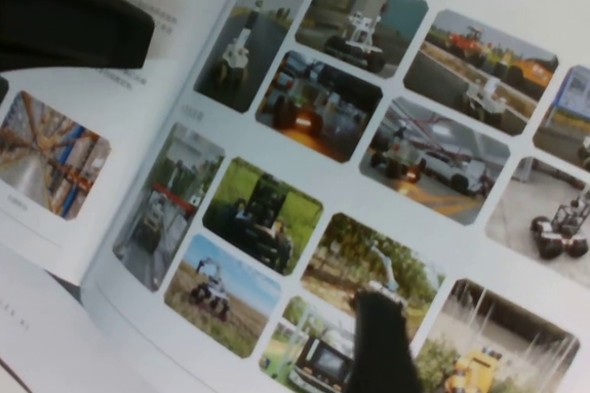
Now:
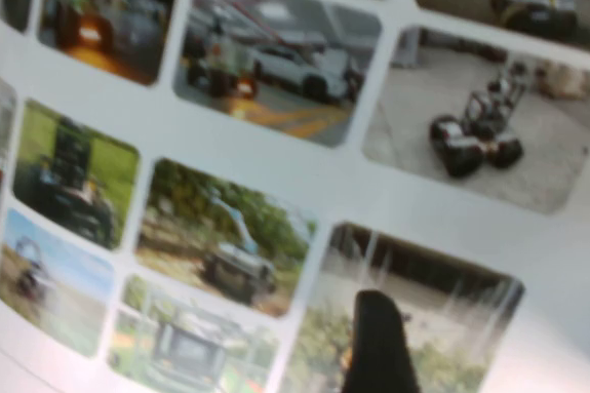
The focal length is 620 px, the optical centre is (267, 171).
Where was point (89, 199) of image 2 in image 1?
[274, 235]
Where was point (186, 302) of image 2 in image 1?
[334, 322]
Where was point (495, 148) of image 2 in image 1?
[570, 243]
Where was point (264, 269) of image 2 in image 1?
[400, 305]
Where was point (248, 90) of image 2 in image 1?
[413, 177]
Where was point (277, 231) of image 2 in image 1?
[415, 278]
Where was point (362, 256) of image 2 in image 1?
[474, 305]
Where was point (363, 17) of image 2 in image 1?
[499, 145]
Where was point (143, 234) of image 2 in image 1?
[312, 266]
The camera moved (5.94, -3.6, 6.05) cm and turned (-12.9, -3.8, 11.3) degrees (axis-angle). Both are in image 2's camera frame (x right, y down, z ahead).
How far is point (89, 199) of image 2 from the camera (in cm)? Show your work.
In image 1: (274, 235)
Lens distortion: small
Corrected for the turn = (274, 235) rotated by (12.9, 3.8, -11.3) degrees = (314, 89)
Parallax in x = 314 - 89 = 225 px
Pixels from centre = 314 - 267 = 47 px
Depth = (focal length * move right - pixels from centre * move ahead) / parallax = (620 * 5.94 - 47 * 6.05) / 225 = (3682.8 - 284.35) / 225 = 3398.45 / 225 = 15.1 cm
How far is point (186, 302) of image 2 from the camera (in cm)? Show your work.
In image 1: (334, 322)
Lens distortion: small
Corrected for the turn = (334, 322) rotated by (12.9, 3.8, -11.3) degrees = (388, 161)
Parallax in x = 388 - 186 = 202 px
Pixels from centre = 388 - 267 = 121 px
Depth = (focal length * move right - pixels from centre * move ahead) / parallax = (620 * 5.94 - 121 * 6.05) / 202 = (3682.8 - 732.05) / 202 = 2950.75 / 202 = 14.6 cm
